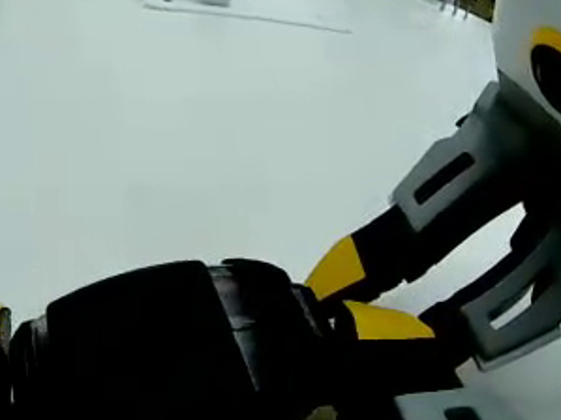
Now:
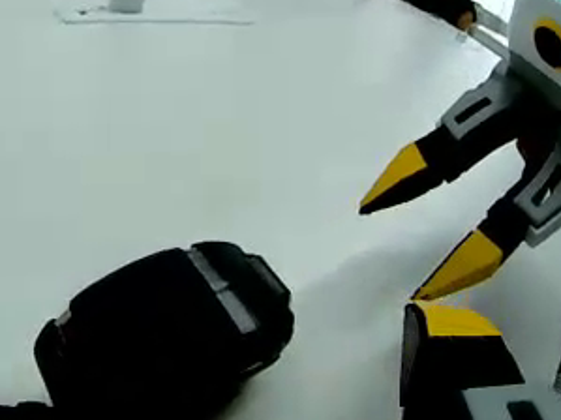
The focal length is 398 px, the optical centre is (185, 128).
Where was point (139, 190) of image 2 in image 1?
[195, 188]
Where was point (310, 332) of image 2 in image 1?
hidden
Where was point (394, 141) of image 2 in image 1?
hidden
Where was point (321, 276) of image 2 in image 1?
hidden
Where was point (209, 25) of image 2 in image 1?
[297, 28]
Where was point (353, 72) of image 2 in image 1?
[442, 94]
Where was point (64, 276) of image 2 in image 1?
[90, 269]
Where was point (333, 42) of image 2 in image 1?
[423, 61]
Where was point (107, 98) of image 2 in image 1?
[178, 87]
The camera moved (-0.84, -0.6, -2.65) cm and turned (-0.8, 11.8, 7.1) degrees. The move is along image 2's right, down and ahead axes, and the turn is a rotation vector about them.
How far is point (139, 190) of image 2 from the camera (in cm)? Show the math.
In image 1: (195, 188)
Lens distortion: small
Without the rotation = (195, 188) rotated by (0.8, -11.8, -7.1) degrees = (120, 187)
Disparity in x = 120 − 139 = -19 px
Pixels from centre = 120 − 185 = -65 px
Depth = (focal length × move right − pixels from centre × move ahead) / disparity = (398 × (-0.84) − (-65) × (-2.65)) / (-19) = (-334.32 − 172.25) / (-19) = -506.57 / (-19) = 26.7 cm
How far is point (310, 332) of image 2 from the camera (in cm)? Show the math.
In image 1: hidden, so can't triangulate
Depth by eye ≈ 19.5 cm
